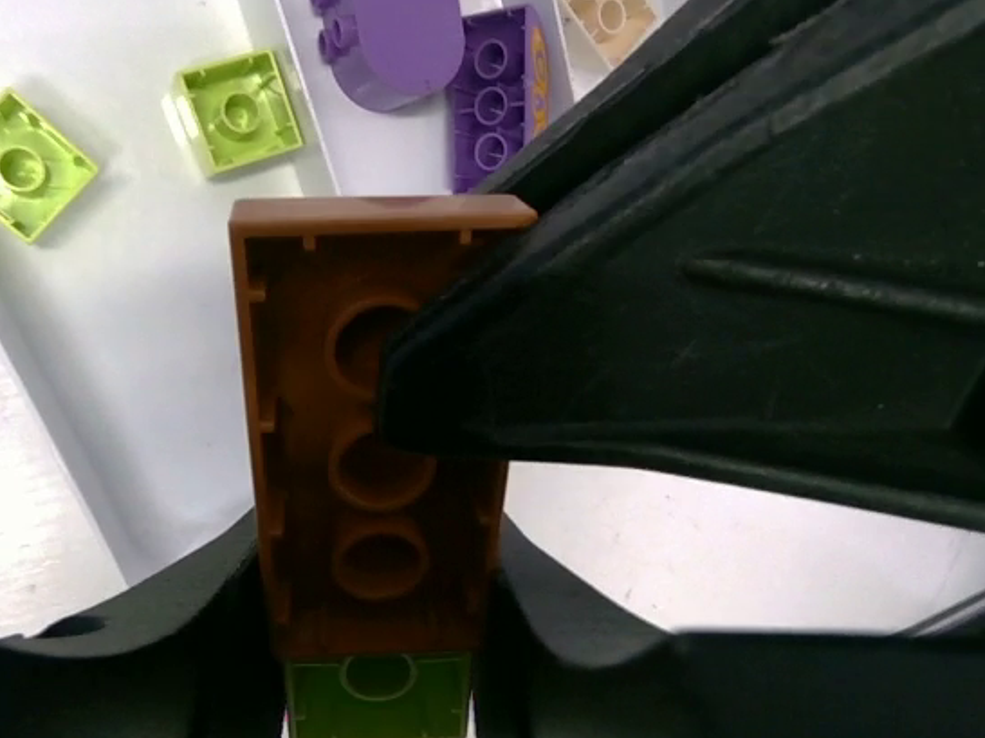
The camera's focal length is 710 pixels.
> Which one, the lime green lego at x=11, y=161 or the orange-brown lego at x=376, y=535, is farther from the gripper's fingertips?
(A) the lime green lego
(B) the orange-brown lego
A
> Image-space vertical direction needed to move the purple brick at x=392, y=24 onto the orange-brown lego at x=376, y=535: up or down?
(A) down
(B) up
A
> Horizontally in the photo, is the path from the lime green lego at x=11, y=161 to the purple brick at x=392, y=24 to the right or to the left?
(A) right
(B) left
A
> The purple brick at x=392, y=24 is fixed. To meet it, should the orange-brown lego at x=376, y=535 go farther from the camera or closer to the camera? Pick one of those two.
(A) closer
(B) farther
B
